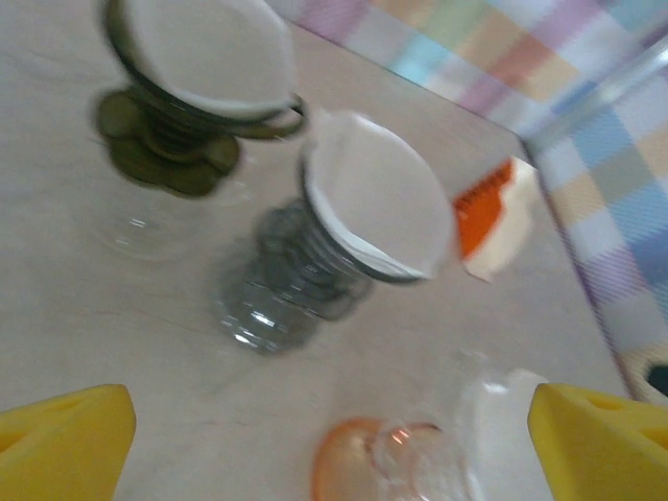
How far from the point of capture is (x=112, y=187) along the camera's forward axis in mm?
339

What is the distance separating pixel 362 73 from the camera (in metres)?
0.651

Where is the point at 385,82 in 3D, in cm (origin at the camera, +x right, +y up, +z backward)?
(9.6, 28.1, -68.0)

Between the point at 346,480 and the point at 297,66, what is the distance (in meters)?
0.504

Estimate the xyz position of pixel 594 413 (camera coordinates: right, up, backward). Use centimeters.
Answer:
(4.8, -2.9, -7.3)

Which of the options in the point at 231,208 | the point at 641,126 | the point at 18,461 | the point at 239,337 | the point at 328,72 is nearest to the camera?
the point at 18,461

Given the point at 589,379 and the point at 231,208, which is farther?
the point at 589,379

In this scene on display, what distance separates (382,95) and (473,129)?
234 millimetres

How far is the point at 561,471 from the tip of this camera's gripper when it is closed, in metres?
0.049

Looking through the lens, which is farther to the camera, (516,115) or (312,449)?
(516,115)

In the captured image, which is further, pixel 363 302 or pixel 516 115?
pixel 516 115

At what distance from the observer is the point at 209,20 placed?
0.227 meters

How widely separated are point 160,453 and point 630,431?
0.930ft

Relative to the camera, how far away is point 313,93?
1.820 ft

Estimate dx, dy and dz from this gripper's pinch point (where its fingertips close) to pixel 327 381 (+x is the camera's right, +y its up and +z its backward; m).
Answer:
(-0.001, -0.081, -0.275)

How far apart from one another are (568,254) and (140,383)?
76.6 cm

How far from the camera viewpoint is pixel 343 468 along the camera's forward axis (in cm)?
33.6

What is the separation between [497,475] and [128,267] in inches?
11.12

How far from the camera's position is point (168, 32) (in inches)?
8.13

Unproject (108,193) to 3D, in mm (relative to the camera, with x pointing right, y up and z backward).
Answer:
(-181, 48, -334)

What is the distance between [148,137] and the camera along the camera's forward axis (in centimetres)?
25.8

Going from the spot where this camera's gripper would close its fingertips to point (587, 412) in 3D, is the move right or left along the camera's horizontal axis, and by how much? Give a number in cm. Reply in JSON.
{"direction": "right", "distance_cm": 4.7}

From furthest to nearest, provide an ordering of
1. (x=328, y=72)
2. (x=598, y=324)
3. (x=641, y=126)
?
(x=641, y=126), (x=598, y=324), (x=328, y=72)

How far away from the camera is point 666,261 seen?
27.28 inches

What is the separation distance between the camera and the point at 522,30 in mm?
678

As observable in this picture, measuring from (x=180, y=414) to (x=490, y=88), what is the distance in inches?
30.43

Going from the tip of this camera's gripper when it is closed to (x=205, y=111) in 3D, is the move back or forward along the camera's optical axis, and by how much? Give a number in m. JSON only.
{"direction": "forward", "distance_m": 0.110}
